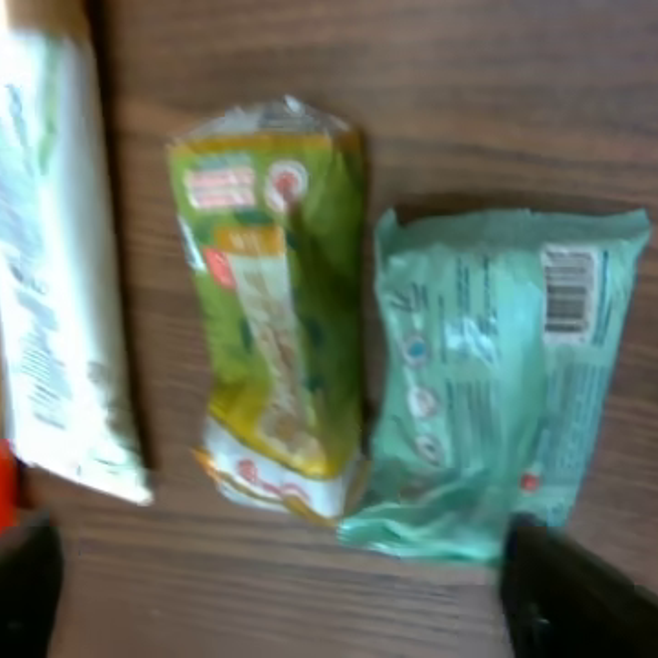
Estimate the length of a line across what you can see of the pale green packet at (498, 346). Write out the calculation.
Actual size ≈ 11.4 cm
Edges: (472, 560), (515, 211)
Size in the image = √((515 - 472)² + (560 - 211)²) = 352 px
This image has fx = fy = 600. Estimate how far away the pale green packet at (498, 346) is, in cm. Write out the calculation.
Distance = focal length · actual size / size in the image = 600 · 11.4 / 352 = 19.4 cm
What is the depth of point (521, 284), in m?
0.177
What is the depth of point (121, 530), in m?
0.291
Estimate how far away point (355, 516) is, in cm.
20.5
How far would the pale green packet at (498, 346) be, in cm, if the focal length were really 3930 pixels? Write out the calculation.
Distance = focal length · actual size / size in the image = 3930 · 11.4 / 352 = 127.3 cm
